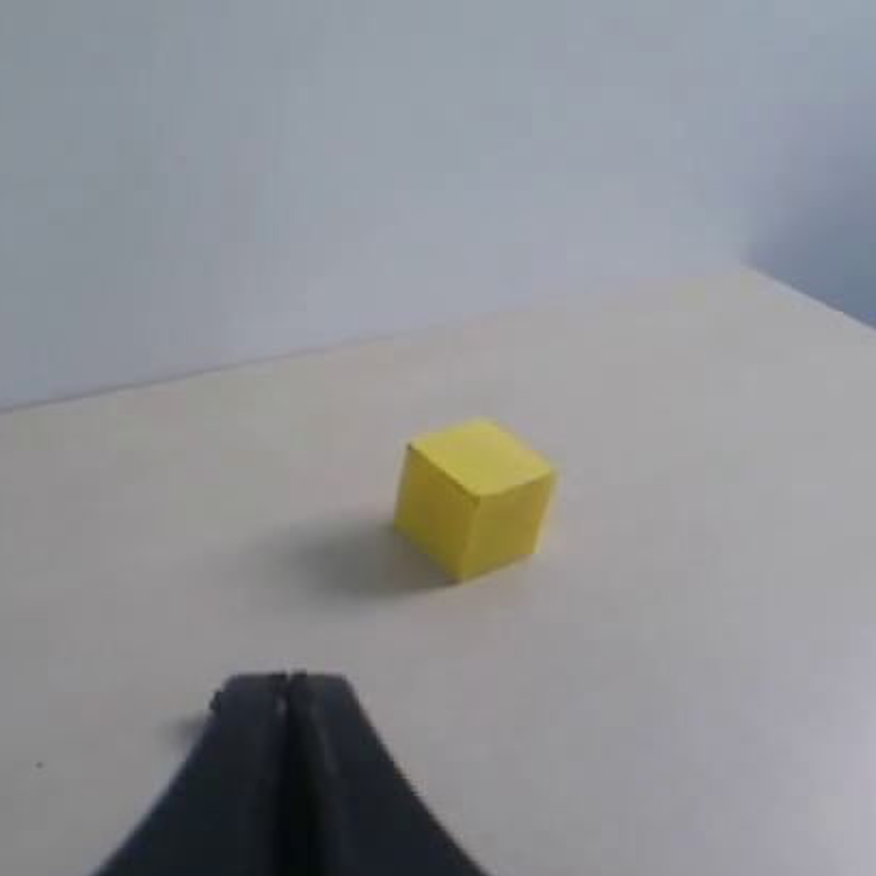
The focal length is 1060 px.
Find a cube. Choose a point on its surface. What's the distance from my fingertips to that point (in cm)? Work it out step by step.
Where the fingertips would meet: at (300, 755), depth ≈ 12.0 cm
Cube: at (476, 496), depth ≈ 57.1 cm
Ahead = object depth - fingertip depth = 57.1 - 12.0 = 45.1 cm
Right of the fingertips ≈ 10.1 cm
Down from the fingertips ≈ -1.8 cm
Distance = sqrt(ahead^2 + right^2 + down^2) = sqrt(45.1^2 + 10.1^2 + (-1.8)^2) = 46.3 cm
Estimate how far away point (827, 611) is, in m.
0.61
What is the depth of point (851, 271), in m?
1.16
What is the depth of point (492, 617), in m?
0.58
